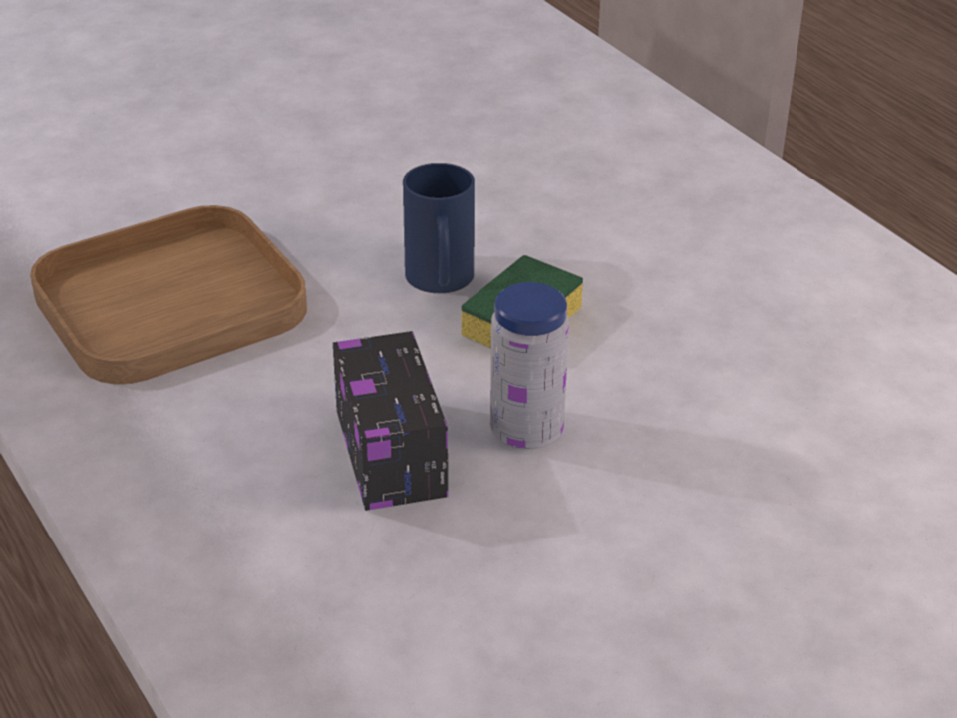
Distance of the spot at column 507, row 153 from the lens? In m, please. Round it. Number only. 1.8
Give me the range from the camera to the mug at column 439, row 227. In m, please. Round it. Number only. 1.5
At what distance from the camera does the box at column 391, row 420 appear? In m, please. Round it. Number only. 1.3
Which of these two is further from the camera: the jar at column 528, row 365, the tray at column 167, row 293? tray
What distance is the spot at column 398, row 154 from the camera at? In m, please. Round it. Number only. 1.8
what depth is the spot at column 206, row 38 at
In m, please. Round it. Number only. 2.0
